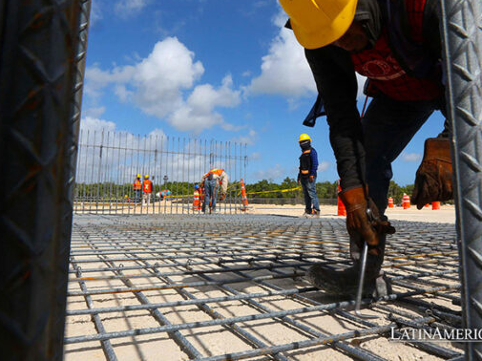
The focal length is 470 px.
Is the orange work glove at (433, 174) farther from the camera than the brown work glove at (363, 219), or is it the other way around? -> brown work glove
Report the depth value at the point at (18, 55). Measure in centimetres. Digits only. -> 41.6
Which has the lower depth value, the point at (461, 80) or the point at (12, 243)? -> point at (12, 243)
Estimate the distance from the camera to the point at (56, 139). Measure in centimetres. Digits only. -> 42.3
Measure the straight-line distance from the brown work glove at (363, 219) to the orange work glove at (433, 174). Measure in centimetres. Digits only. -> 30.6
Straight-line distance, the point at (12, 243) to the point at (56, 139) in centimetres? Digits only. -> 9.5
